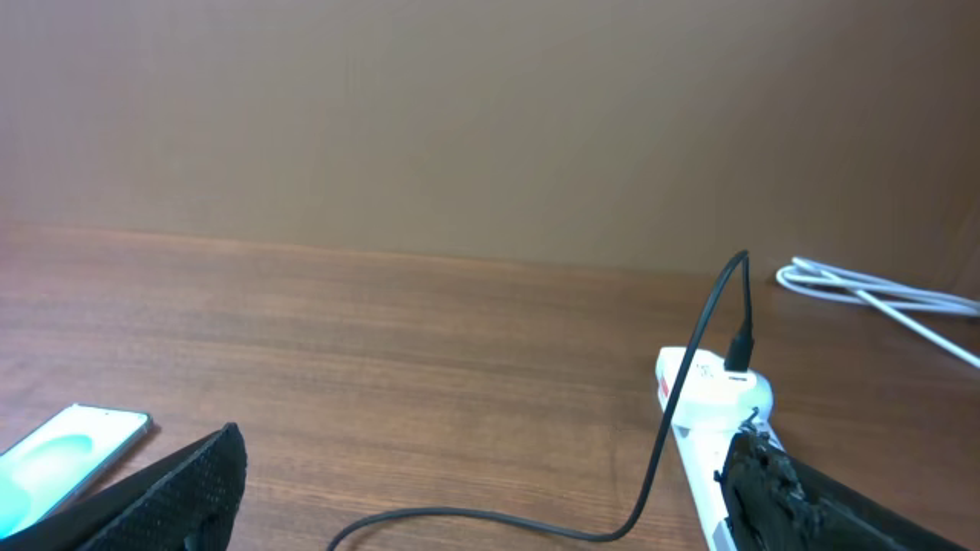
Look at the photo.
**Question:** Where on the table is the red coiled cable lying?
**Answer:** The coiled cable is white, not red, and it lies on the right side of the table.

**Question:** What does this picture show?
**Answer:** Two dark gripper fingers reach over a brown wood-grain table holding a white power strip with a black cable plugged in, a coiled white cable and a flat device with a lit screen.

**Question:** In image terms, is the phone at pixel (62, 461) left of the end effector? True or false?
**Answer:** true

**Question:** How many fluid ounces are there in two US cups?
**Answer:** 16 fluid ounces

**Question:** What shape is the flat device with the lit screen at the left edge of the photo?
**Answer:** A thin rectangle

